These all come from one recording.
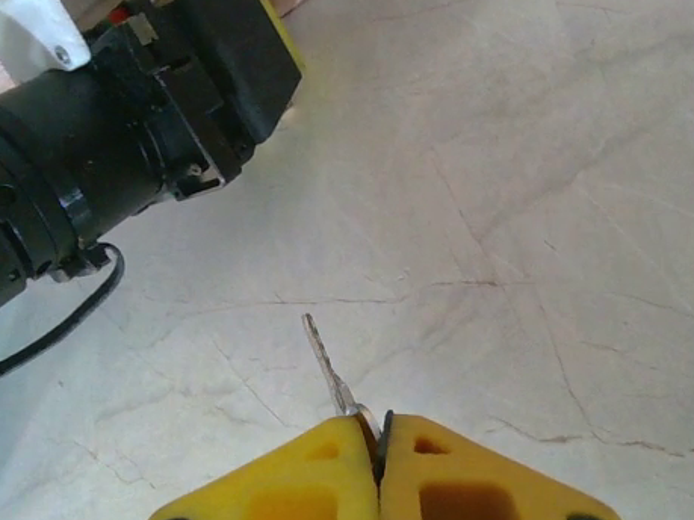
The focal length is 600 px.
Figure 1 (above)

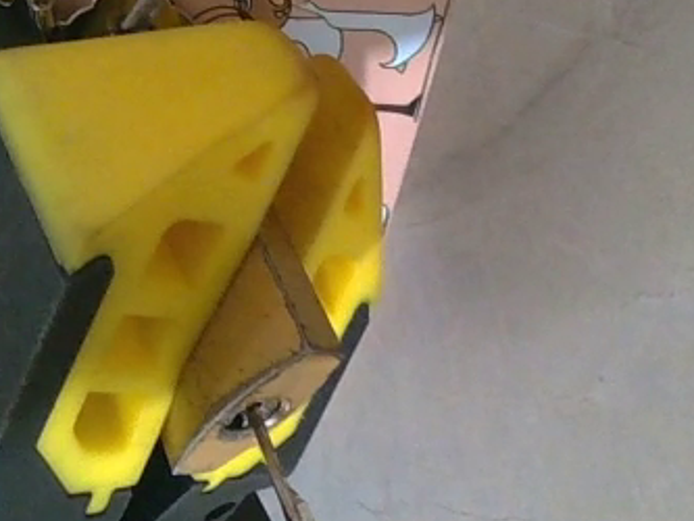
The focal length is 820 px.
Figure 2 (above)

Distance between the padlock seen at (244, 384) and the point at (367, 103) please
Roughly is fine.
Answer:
4 centimetres
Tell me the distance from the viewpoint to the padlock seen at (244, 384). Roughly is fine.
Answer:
10 centimetres
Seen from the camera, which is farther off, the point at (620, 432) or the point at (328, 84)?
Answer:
The point at (620, 432)
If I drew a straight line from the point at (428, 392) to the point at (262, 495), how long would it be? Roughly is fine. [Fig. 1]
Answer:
15 centimetres
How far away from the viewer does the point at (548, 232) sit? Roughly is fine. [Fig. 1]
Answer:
20 centimetres
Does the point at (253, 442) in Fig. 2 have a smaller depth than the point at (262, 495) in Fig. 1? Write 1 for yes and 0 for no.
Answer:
0
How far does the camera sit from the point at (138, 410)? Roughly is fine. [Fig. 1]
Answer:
31 centimetres
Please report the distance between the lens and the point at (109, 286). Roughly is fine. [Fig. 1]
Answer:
31 centimetres
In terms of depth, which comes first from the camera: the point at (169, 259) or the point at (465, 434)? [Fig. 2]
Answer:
The point at (169, 259)
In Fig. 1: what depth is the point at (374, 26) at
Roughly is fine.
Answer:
25 centimetres
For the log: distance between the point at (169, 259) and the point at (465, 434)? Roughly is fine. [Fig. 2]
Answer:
16 centimetres
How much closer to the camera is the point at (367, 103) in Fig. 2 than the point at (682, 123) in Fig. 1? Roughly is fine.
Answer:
6 centimetres
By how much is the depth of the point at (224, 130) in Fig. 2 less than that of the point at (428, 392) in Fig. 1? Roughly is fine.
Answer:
12 centimetres
